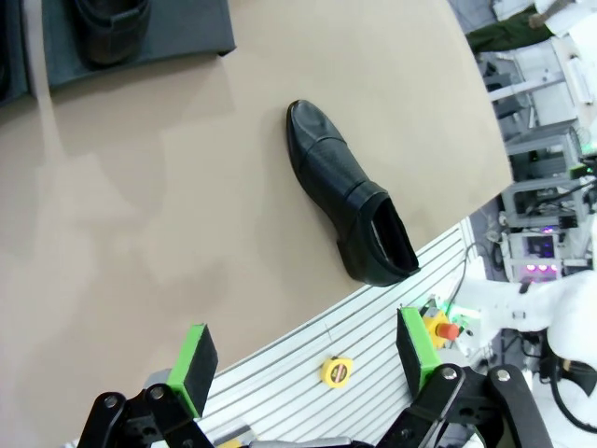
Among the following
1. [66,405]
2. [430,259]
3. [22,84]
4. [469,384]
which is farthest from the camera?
[430,259]

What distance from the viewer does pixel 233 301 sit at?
399mm

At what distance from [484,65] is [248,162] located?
3.142 metres

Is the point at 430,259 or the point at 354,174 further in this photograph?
the point at 430,259

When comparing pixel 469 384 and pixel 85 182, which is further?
pixel 85 182

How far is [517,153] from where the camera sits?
7.583 feet

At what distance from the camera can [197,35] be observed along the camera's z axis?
317 millimetres

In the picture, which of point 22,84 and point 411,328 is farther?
point 22,84

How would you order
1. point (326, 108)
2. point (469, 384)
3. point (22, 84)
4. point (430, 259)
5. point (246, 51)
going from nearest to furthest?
point (469, 384)
point (22, 84)
point (246, 51)
point (326, 108)
point (430, 259)

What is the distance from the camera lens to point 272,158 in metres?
0.432

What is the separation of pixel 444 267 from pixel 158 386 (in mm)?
820

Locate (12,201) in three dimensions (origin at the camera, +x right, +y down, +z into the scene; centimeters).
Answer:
(-31.0, -3.1, 27.1)

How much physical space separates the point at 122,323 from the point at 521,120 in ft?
12.114

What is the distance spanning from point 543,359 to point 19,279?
311.4cm

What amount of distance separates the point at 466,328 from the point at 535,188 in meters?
1.986

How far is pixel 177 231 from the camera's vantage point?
36.9cm

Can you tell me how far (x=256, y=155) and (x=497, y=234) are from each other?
2.552m

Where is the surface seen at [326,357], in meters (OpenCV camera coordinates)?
(0.053, 0.246, 0.626)

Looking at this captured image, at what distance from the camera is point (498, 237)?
238.8cm

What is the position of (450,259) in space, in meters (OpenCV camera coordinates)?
(0.389, 0.078, 0.816)

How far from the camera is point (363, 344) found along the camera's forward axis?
26.39 inches

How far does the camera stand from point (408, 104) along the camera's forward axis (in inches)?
22.45

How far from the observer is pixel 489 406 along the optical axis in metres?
0.082
